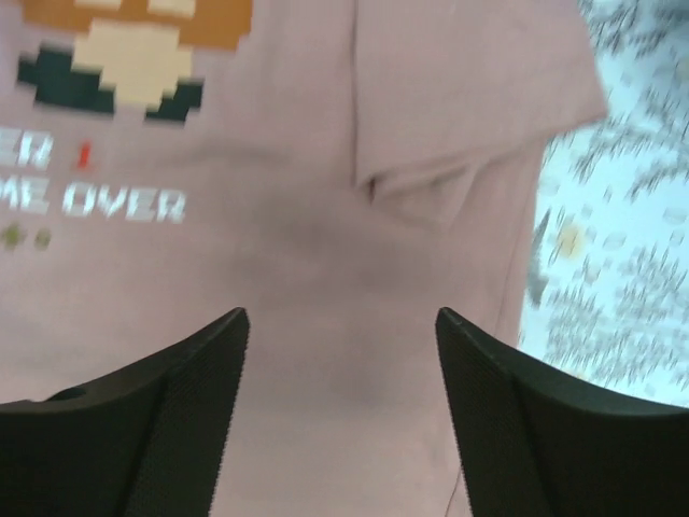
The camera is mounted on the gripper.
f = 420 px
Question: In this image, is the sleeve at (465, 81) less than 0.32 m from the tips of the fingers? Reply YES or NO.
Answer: YES.

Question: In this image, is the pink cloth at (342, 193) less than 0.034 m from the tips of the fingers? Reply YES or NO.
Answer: NO.

